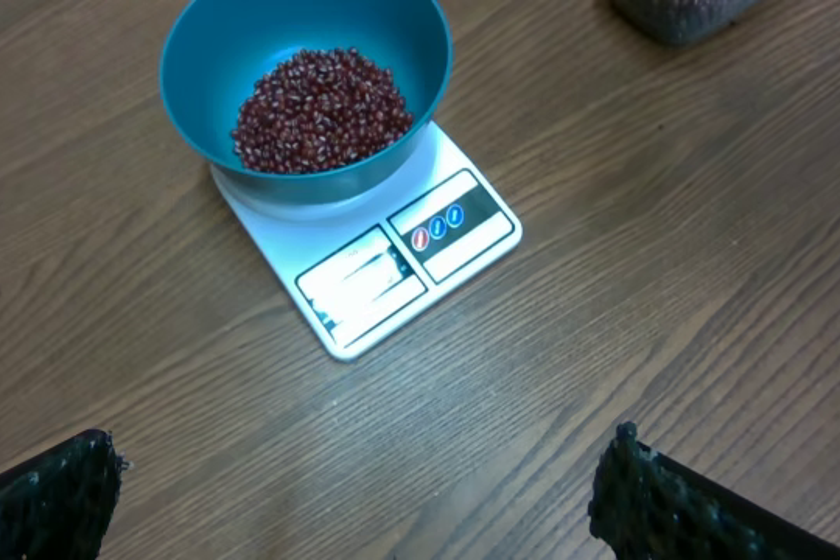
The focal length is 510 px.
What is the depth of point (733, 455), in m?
0.29
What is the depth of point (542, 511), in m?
0.29
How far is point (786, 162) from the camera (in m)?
0.36
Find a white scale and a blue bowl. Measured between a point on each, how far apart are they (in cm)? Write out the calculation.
White scale: at (371, 254), depth ≈ 32.8 cm
Blue bowl: at (235, 36), depth ≈ 33.4 cm
Difference in the image plane ≈ 17.1 cm
Depth difference = 33.4 − 32.8 = 0.6 cm
Straight-line distance = √(difference in the image plane² + depth difference²) = √(17.1² + 0.6²) = 17.1 cm
